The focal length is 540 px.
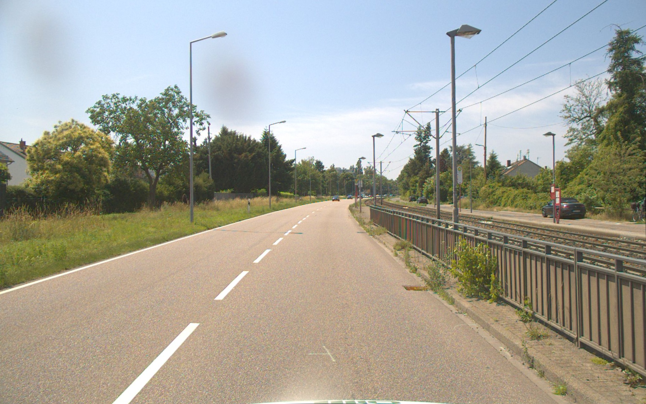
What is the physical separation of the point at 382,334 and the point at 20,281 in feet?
22.8

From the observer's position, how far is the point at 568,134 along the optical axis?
204 feet

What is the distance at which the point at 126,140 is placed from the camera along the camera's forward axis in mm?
42792

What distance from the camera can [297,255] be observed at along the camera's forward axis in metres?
13.6

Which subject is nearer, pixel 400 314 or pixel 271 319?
pixel 271 319

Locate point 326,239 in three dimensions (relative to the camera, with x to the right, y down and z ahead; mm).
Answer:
(-70, 1317, 18537)

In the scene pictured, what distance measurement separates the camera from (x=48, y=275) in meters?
10.2

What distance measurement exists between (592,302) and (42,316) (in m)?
6.35

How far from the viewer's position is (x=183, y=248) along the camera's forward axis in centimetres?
1532

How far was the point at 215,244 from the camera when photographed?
16416 millimetres

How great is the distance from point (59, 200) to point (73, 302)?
26.7 meters

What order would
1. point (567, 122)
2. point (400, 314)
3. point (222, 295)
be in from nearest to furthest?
point (400, 314) < point (222, 295) < point (567, 122)

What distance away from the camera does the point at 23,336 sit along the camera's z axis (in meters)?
5.77

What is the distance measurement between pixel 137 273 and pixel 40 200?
27344mm

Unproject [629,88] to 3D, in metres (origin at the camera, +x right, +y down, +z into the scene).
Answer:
(29.13, -10.17, 52.64)

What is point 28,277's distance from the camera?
31.7ft

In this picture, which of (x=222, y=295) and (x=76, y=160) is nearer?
(x=222, y=295)

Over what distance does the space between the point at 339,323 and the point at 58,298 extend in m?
4.34

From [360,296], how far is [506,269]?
2167 millimetres

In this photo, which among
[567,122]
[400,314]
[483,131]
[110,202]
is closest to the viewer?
[400,314]

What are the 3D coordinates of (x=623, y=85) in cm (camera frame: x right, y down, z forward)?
(2898, -1062, 5327)

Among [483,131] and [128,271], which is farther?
[483,131]

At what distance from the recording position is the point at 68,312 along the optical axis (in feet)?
22.9
